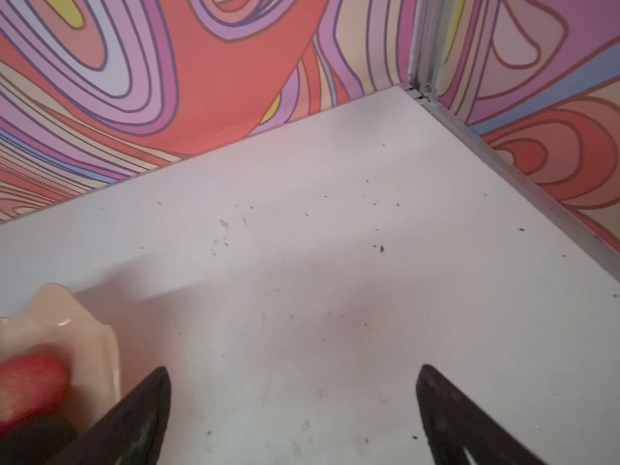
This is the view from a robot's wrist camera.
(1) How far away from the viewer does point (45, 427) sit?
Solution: ~16.8 cm
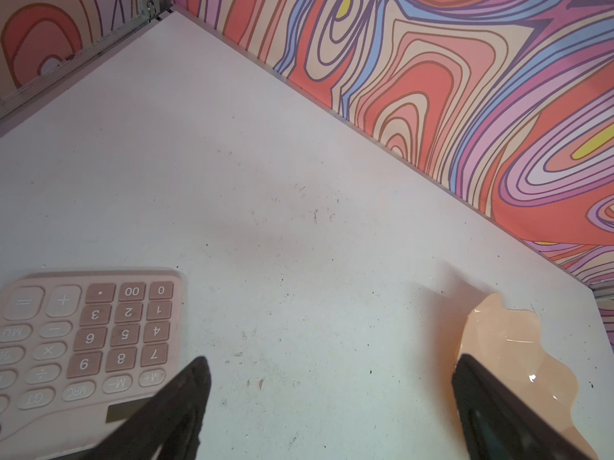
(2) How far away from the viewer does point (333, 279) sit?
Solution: ~33.9 cm
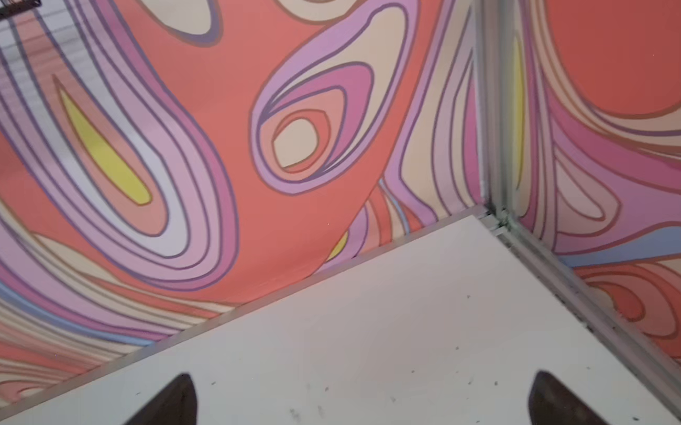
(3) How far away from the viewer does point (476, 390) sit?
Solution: ~33.5 cm
